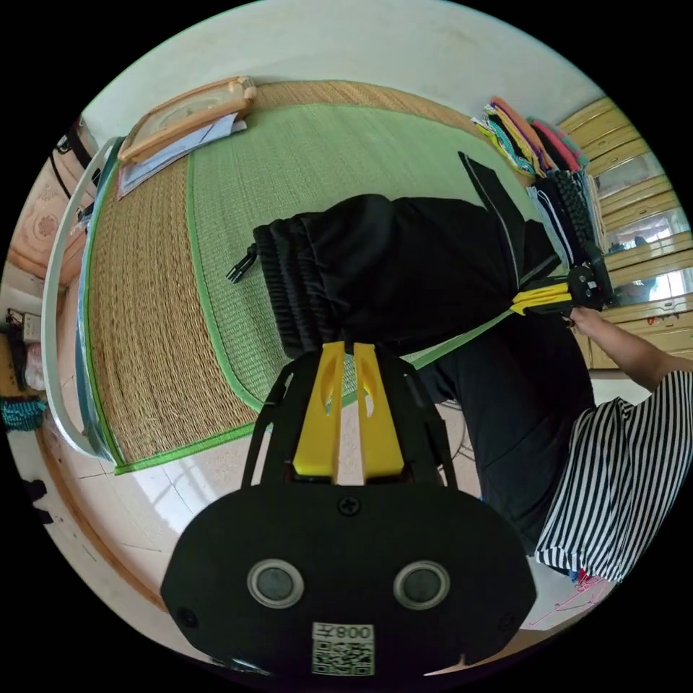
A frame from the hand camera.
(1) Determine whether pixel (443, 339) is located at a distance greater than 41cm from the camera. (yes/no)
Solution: no
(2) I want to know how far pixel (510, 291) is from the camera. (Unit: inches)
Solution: Pixel (510, 291) sits about 11.1in away.
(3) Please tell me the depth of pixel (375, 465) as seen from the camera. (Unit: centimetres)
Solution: Approximately 6.3cm.
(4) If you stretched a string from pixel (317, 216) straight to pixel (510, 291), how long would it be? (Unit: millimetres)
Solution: 335mm or so.
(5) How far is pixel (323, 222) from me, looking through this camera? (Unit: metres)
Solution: Maybe 0.195m.
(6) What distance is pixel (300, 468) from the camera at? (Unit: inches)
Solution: Maybe 2.4in.
